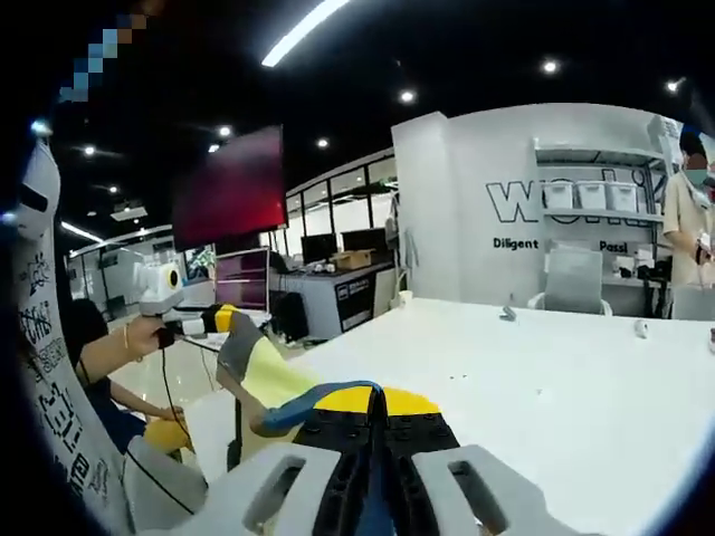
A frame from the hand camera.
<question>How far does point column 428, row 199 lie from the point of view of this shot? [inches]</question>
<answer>102.4</answer>
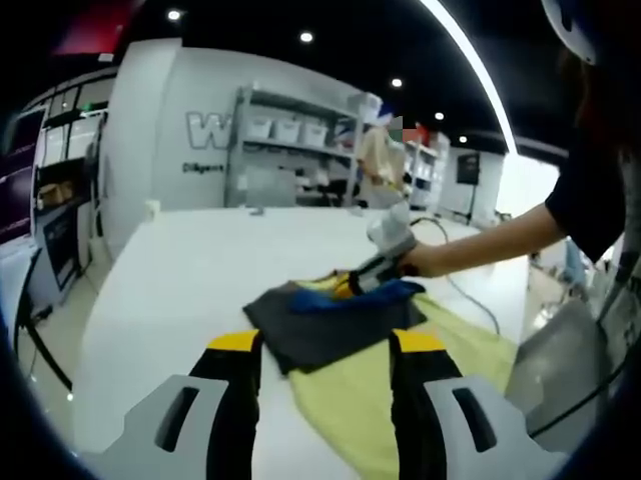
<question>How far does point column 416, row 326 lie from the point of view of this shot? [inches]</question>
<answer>14.0</answer>
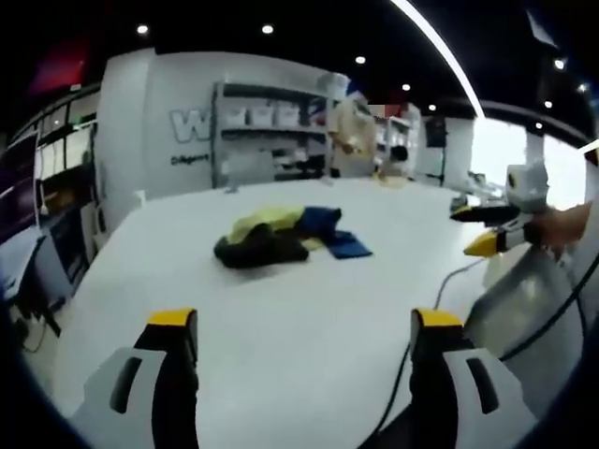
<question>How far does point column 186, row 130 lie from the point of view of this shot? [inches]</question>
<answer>83.5</answer>
